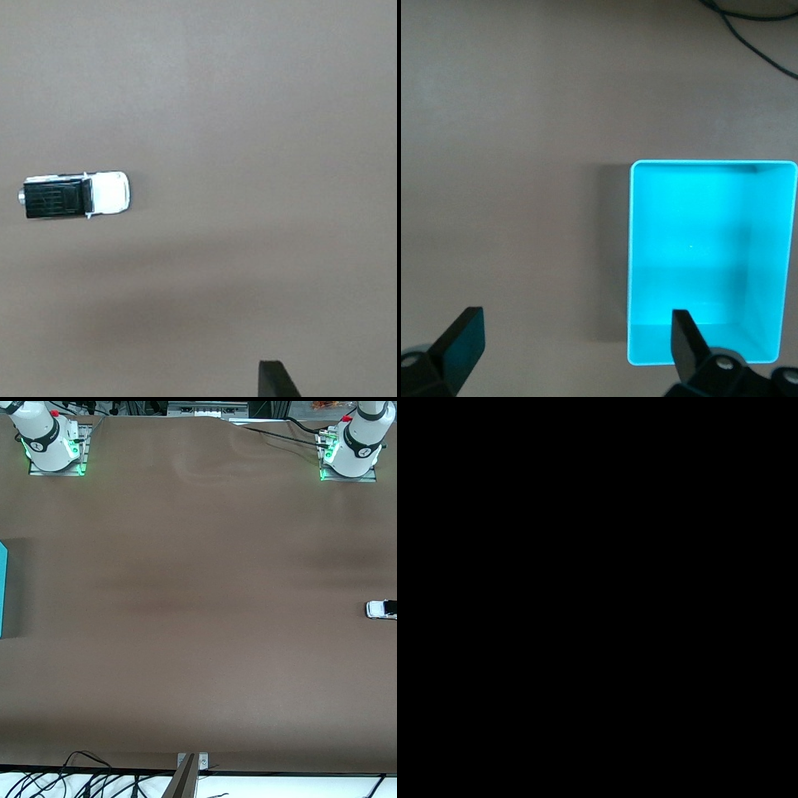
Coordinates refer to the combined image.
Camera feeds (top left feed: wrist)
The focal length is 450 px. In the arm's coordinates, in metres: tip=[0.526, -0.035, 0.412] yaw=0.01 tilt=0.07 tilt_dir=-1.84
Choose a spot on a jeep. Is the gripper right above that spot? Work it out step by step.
Jeep: pixel (77, 194)
Spot straight below the gripper: (154, 195)
Offset right in the image ~ -0.090 m
Offset up in the image ~ 0.011 m
Image right, in the arm's axes = (cos(yaw), sin(yaw)) = (cos(0.01), sin(0.01)) = (1.000, 0.010)
Image up, in the arm's axes = (-sin(yaw), cos(yaw)) = (-0.010, 1.000)
Move = offset right * image right + offset up * image up = -0.090 * (1.000, 0.010) + 0.011 * (-0.010, 1.000) = (-0.090, 0.010) m
Goal = tip + move = (0.526, -0.035) + (-0.090, 0.010) = (0.436, -0.025) m
Distance to move = sqrt((-0.090)**2 + 0.010**2) = 0.091 m
Lined up (within 0.02 m)? 0.091 >= 0.02, so no
